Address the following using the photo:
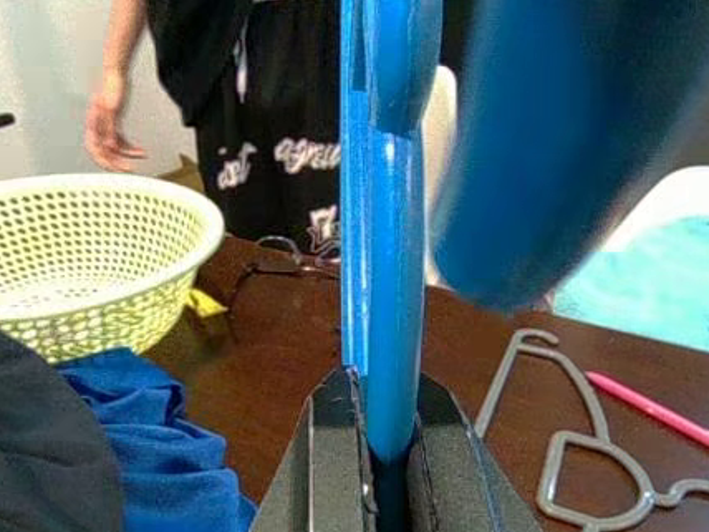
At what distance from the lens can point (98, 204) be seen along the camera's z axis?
658 mm

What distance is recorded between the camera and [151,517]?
29.7 centimetres

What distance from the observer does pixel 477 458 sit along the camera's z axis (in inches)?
3.15

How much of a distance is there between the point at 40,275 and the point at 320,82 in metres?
0.42

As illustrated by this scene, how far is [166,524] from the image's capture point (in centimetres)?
29.8

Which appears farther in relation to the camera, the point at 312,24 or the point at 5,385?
the point at 312,24

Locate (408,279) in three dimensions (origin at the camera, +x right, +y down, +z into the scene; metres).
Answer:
(0.006, 0.002, 0.075)

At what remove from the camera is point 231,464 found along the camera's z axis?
1.323 feet

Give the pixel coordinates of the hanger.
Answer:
[383,239]

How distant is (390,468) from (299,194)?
2.690ft

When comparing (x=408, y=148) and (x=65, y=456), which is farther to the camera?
(x=65, y=456)

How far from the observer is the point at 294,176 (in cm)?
88.4

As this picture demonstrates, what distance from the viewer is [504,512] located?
0.246ft

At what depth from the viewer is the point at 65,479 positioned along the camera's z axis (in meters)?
0.27

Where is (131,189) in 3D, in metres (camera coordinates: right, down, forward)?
(-0.224, -0.076, 0.653)

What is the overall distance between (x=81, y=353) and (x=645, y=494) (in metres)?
0.39

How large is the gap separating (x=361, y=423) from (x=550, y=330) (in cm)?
52.2

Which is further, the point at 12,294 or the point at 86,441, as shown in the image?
the point at 12,294
